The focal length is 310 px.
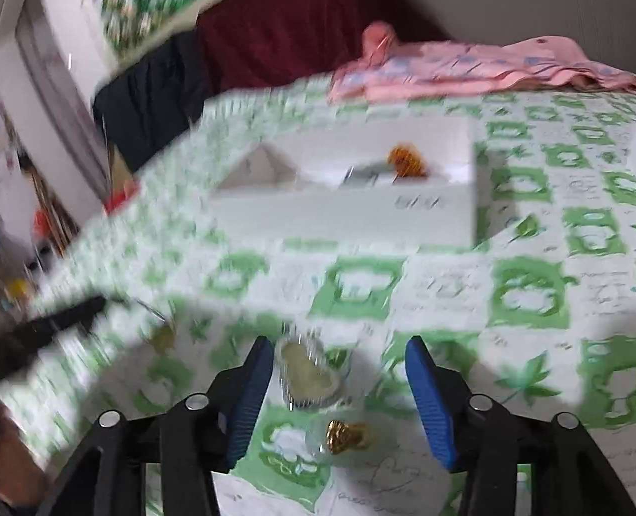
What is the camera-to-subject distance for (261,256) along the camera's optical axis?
0.218 m

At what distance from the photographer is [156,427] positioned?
0.066m

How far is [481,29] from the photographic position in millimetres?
498

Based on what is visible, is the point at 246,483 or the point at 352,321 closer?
the point at 246,483

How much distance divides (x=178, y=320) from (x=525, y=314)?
0.213 metres

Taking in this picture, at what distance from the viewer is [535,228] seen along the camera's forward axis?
14.9 centimetres

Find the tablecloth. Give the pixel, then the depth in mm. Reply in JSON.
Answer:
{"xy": [532, 290], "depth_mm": 125}

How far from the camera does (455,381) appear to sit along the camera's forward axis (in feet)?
0.279

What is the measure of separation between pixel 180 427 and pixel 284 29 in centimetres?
69.4

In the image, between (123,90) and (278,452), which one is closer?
(278,452)

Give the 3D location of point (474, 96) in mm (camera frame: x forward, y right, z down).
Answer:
(304, 188, -201)

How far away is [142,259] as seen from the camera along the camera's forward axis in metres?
0.283

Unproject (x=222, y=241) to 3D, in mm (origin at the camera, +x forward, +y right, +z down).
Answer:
(250, -80, -14)

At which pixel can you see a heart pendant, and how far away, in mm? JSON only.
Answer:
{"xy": [305, 374], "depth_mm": 140}

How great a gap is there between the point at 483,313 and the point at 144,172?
2.172 ft

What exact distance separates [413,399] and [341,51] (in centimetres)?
60.8

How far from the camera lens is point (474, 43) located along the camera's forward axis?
534mm

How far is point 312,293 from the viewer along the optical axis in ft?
0.578

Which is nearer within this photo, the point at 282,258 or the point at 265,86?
the point at 282,258
